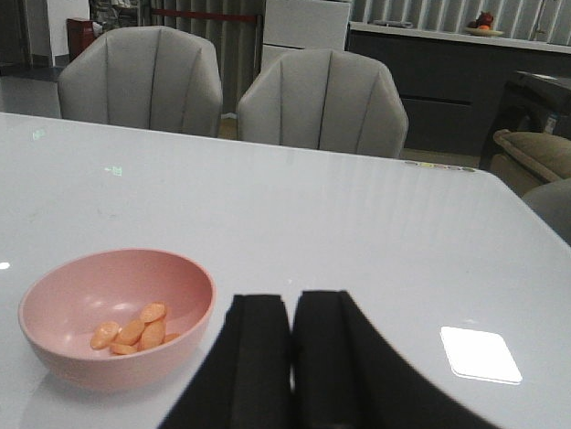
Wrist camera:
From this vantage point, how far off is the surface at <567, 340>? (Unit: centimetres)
45.7 centimetres
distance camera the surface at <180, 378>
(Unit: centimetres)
35.4 centimetres
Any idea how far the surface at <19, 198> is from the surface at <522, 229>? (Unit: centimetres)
72.0 centimetres
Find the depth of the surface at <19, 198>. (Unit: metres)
0.600 metres
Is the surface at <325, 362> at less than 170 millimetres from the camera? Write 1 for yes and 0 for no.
1
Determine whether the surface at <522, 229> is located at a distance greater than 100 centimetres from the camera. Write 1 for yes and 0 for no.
0
